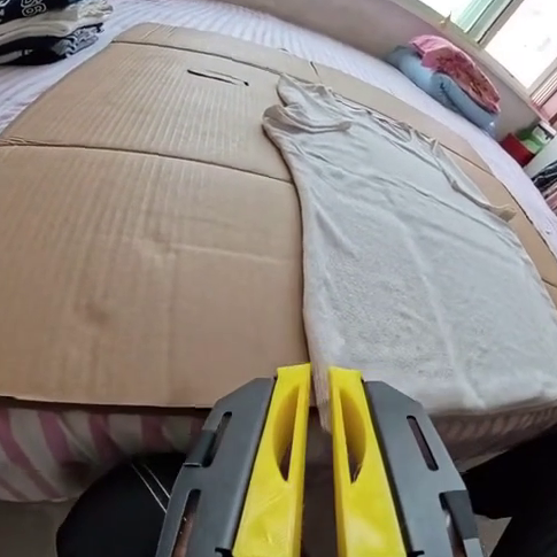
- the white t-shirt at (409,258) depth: 50cm
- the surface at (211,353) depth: 29cm
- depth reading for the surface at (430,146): 102cm
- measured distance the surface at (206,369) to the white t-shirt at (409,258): 38cm
